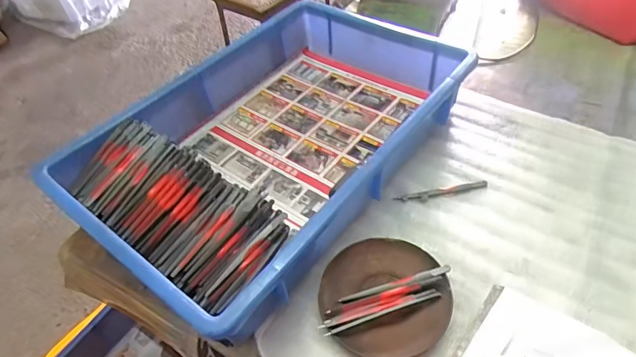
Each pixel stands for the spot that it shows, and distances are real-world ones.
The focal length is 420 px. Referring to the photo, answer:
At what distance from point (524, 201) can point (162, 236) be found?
1.215 ft

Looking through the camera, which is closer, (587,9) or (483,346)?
(483,346)

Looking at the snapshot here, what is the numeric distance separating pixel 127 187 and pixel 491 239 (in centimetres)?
37.0

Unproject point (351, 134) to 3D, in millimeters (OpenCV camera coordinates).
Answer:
(42, -55, 527)

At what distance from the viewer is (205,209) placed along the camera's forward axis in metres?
0.406

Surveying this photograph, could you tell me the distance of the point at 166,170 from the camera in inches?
16.78

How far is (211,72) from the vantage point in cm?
54.2

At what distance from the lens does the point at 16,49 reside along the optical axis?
5.097 feet

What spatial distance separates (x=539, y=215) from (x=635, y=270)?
9.3 centimetres

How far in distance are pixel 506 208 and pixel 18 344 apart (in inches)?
41.76

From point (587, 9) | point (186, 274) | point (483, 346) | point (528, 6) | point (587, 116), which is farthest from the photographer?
point (528, 6)

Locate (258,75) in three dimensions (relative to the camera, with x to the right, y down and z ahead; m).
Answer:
(-0.086, -0.148, 0.606)

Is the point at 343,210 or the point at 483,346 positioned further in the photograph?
the point at 343,210

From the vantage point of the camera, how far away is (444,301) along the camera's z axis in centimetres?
36.5

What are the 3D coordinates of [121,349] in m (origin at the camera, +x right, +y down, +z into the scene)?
(-0.308, 0.268, 0.667)

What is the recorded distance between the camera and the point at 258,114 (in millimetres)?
573

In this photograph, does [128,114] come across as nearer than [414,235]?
No

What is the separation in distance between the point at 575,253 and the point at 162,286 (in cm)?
37.3

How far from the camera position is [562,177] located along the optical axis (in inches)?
17.85

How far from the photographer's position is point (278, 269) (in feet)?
1.078

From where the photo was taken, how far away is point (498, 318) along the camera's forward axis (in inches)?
12.00

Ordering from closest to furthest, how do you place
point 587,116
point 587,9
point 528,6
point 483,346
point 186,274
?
point 483,346 < point 186,274 < point 587,116 < point 587,9 < point 528,6

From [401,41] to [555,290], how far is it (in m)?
0.351
